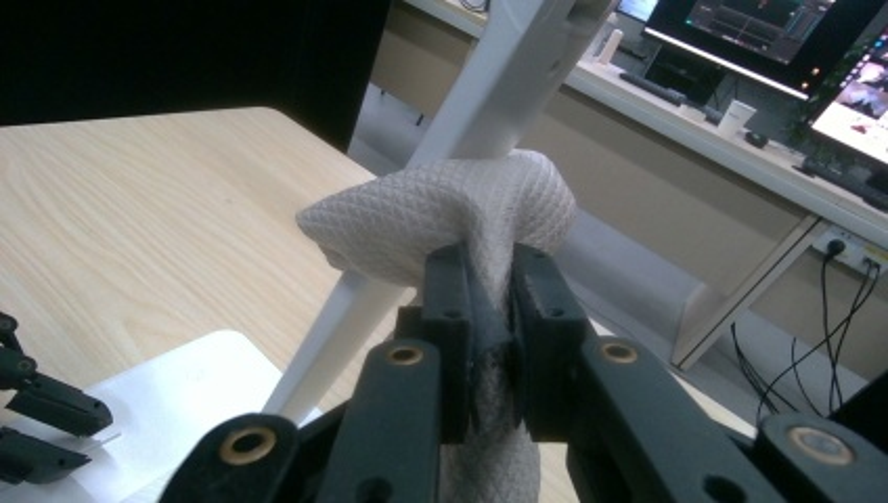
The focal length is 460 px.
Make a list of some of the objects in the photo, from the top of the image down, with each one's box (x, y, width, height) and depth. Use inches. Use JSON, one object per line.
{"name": "computer monitor", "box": [645, 0, 239, 99], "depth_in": 60.0}
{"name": "white desk", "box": [373, 0, 515, 367], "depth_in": 55.7}
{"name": "black keyboard", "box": [620, 71, 103, 53], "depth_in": 63.9}
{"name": "white cup", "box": [716, 101, 40, 35], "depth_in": 54.5}
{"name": "black keyboard", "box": [796, 159, 92, 53], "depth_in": 56.6}

